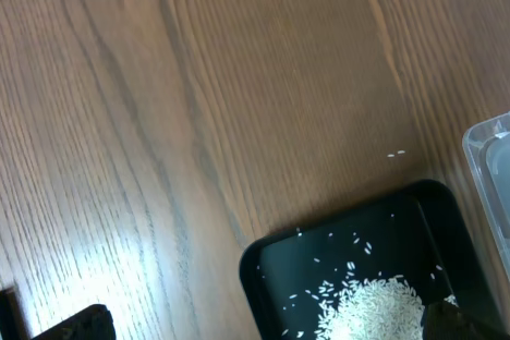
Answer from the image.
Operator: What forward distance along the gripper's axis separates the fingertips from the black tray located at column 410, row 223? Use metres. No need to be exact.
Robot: 0.21 m
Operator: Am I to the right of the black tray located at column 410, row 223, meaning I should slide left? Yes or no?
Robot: no
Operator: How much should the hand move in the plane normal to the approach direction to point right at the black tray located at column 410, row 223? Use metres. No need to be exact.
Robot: 0.13 m to the right, 0.09 m down
